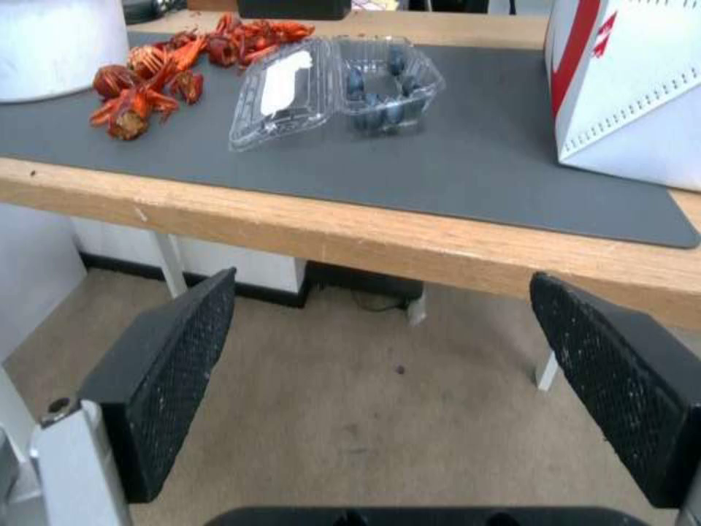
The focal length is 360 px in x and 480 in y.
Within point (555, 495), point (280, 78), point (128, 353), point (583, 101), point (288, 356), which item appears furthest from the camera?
point (288, 356)

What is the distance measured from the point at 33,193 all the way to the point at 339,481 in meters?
0.815

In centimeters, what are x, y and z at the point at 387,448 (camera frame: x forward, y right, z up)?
(97.9, 9.7, -37.3)

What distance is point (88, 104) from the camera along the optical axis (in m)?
0.416

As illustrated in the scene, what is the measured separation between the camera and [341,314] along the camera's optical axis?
1.279m

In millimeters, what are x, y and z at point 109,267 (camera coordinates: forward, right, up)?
(1454, -1007, 7)

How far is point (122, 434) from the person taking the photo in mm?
67

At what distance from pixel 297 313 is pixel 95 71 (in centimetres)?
90.7

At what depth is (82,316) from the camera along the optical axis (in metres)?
1.326

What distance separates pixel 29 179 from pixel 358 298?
1080 mm

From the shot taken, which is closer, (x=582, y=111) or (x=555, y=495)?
(x=582, y=111)

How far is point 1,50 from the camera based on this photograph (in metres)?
0.386

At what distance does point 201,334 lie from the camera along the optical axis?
9.5cm

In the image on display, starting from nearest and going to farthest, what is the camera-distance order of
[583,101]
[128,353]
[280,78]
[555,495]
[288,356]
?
[128,353], [583,101], [280,78], [555,495], [288,356]

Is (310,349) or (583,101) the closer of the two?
(583,101)

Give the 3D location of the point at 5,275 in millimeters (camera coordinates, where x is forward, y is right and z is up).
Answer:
(1179, -1164, -14)

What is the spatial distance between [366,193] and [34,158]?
315 mm

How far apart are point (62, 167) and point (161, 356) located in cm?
33.9

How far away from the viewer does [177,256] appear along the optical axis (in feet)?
4.329

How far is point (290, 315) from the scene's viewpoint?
4.193 feet

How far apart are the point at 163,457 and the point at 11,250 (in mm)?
1573

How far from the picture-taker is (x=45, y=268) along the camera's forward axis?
130.4 cm

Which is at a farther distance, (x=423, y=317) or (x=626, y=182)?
(x=423, y=317)
